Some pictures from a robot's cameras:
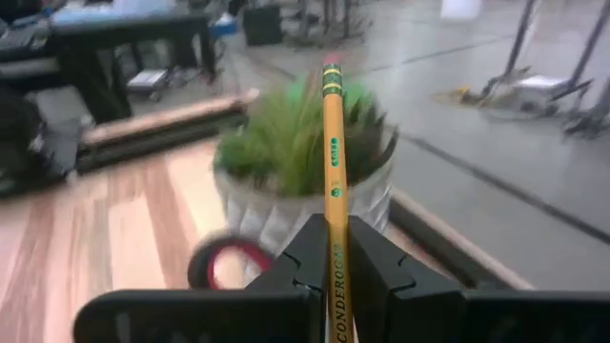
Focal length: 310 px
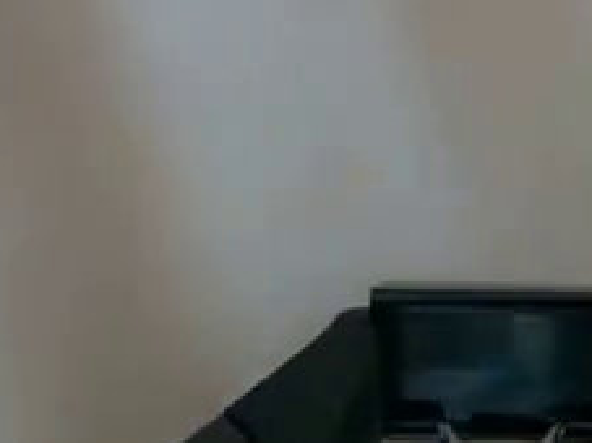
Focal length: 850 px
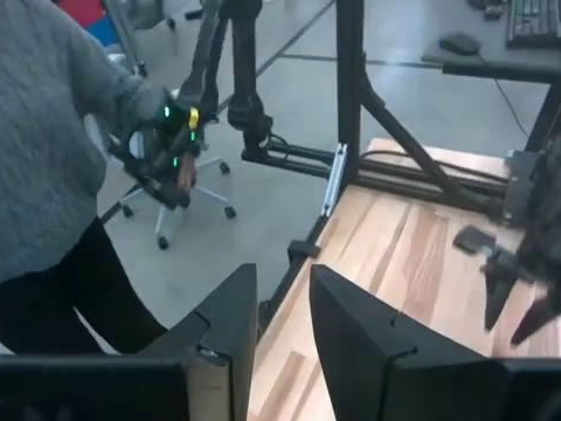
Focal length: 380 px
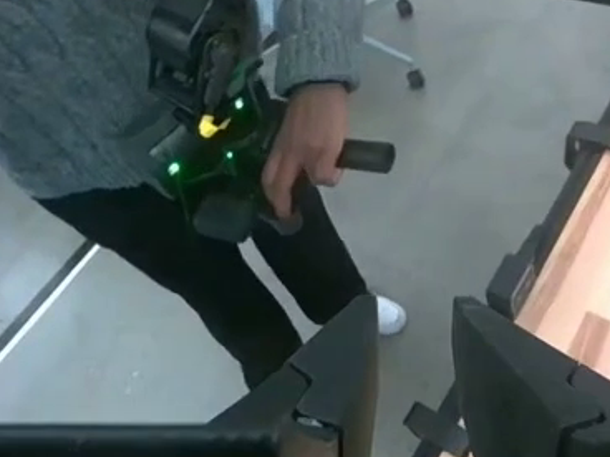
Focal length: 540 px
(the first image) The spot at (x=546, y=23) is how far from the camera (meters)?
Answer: 2.75 metres.
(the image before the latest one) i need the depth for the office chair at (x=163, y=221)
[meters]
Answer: 2.02 metres.
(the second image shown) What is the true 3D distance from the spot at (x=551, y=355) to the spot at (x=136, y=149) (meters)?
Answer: 0.07 metres.
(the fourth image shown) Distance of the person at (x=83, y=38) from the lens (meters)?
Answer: 0.45 metres.
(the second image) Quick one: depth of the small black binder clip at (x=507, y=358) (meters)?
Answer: 0.10 metres.
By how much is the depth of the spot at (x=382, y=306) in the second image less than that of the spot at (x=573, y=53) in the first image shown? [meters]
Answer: 2.53 metres.
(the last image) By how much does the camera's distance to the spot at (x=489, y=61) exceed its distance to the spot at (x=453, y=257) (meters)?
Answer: 0.32 metres.
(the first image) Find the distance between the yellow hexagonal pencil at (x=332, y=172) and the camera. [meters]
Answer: 0.11 metres.
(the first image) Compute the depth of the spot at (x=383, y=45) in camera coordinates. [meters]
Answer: 4.21 metres.
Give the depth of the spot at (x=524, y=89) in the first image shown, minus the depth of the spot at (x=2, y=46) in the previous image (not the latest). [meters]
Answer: 1.91 metres.
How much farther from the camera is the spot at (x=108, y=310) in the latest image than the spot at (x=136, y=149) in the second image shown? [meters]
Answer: 1.68 metres.
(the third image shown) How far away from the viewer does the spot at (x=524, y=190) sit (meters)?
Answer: 0.76 metres.
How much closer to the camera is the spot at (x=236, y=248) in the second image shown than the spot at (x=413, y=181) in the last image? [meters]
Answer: 1.52 metres.
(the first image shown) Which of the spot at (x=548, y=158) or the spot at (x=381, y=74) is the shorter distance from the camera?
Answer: The spot at (x=548, y=158).
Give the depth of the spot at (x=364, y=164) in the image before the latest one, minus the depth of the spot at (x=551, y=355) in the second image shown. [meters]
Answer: 0.78 metres.
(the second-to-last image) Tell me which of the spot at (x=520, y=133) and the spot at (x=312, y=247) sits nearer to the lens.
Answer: The spot at (x=312, y=247).
